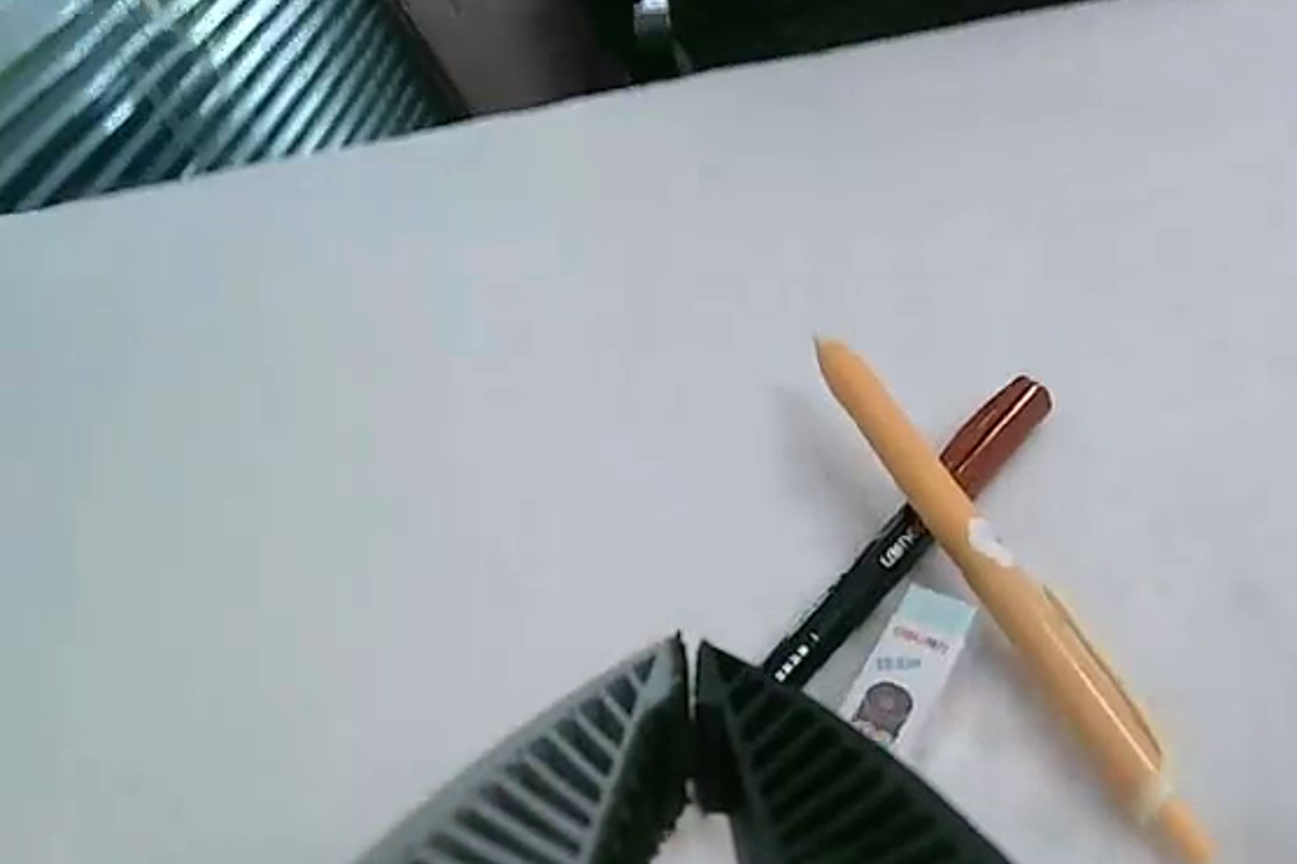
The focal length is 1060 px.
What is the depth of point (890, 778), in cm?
10.7
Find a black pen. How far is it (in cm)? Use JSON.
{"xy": [990, 436], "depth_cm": 21.1}
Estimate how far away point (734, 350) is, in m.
0.257
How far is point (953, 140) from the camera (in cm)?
28.4
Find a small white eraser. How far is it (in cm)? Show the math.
Position in the image: (897, 688)
Edges: (876, 647), (943, 685)
Apparent size = √((943 - 876)² + (685 - 647)²) = 77 px
Actual size ≈ 1.3 cm
Depth = focal length × actual size / apparent size = 1060 × 1.3 / 77 = 17.9 cm
